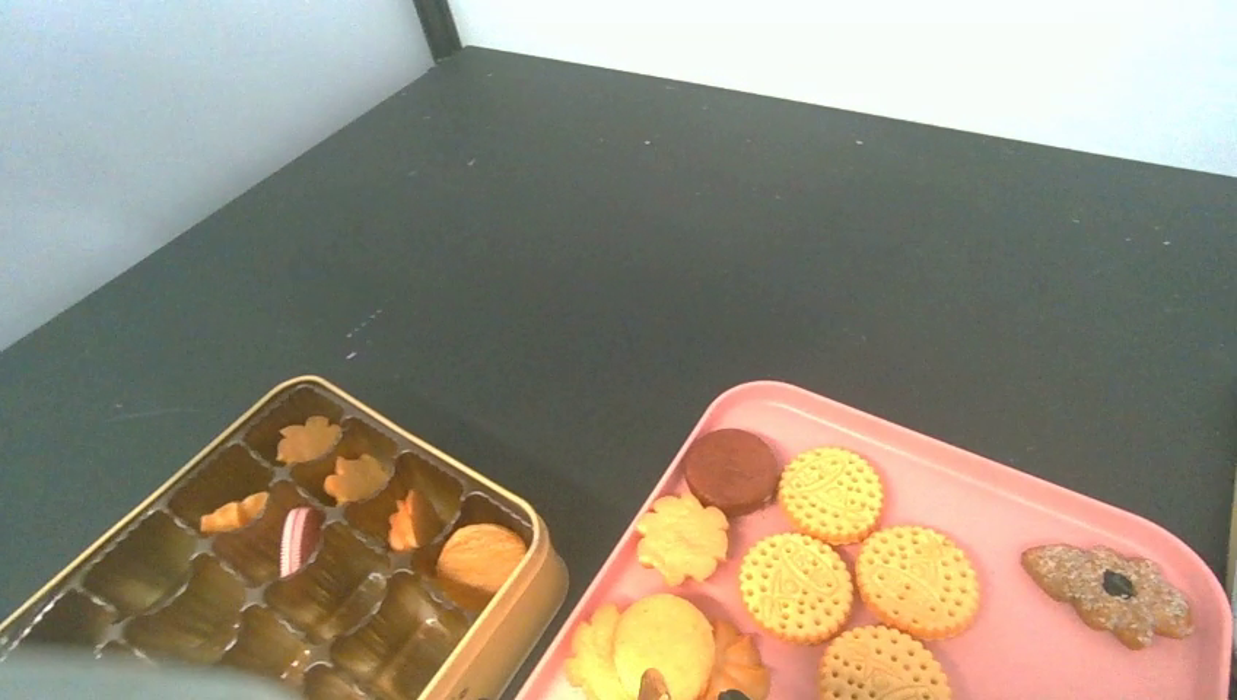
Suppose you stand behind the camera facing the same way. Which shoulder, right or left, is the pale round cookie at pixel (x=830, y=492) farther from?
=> left
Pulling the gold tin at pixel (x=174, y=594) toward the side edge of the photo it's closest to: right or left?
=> left
